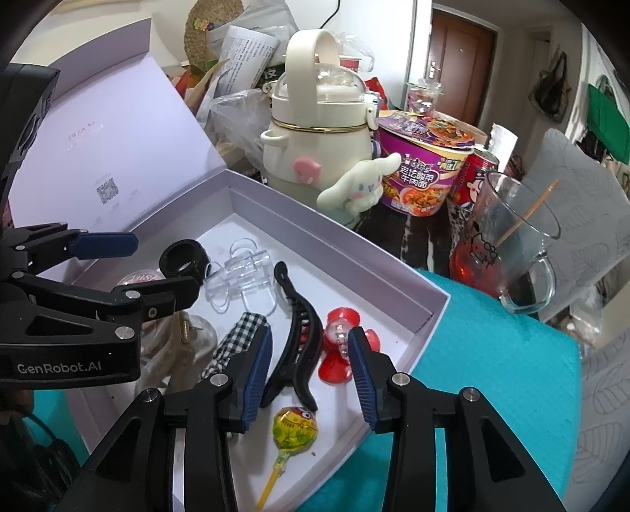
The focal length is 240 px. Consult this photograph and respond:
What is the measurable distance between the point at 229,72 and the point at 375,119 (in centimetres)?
27.9

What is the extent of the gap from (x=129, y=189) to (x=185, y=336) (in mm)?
138

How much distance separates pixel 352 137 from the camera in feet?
0.528

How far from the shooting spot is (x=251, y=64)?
0.256m

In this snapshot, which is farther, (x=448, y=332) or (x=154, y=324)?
(x=448, y=332)

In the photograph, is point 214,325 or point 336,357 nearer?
point 336,357

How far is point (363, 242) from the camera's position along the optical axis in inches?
5.93

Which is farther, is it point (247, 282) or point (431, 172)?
point (431, 172)

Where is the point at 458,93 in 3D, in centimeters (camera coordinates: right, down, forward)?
(202.2, -238.8, 217.7)

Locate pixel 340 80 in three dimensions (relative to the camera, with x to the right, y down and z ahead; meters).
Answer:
(0.023, -0.138, 0.137)

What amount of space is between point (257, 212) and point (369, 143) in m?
0.117

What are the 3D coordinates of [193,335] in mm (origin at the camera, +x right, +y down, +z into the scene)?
(-77, 44, 144)

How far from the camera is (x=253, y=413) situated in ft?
0.242

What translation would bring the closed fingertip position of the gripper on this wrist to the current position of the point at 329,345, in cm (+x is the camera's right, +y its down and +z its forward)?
(1.1, 1.0, 1.3)

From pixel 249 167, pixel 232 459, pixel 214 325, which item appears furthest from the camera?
pixel 249 167

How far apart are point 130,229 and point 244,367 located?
0.162 m

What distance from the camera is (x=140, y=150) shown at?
0.163m

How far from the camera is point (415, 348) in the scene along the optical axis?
0.127 m

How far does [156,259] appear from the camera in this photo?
197 millimetres

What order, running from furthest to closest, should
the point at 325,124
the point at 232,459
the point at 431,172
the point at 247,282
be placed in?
the point at 431,172 → the point at 247,282 → the point at 325,124 → the point at 232,459

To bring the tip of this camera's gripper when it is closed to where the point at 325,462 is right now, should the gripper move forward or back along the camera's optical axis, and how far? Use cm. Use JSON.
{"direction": "back", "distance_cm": 2.5}

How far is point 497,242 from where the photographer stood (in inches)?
5.85

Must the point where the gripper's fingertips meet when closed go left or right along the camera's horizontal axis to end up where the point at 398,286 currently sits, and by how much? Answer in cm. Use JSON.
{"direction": "right", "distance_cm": 5.6}

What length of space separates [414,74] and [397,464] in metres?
0.851

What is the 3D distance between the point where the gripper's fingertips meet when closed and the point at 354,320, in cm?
4.2

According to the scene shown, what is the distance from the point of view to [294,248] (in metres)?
0.209

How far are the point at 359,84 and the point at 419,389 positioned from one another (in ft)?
0.645
